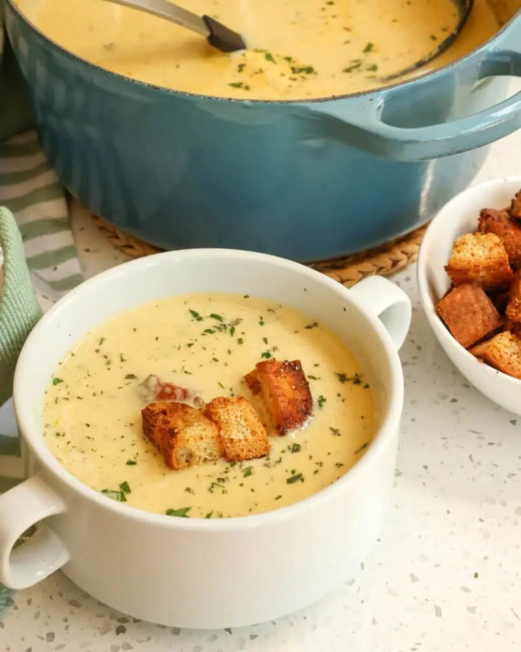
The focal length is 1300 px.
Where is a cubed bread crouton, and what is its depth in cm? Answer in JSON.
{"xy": [181, 434], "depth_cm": 39.3}
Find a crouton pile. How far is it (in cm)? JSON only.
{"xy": [228, 418], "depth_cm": 40.0}
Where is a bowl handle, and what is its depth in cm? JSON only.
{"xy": [386, 305], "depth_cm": 44.2}
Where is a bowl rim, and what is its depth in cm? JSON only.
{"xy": [201, 522], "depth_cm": 36.4}
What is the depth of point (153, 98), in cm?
44.4
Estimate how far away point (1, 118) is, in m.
0.587
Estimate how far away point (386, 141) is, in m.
0.432
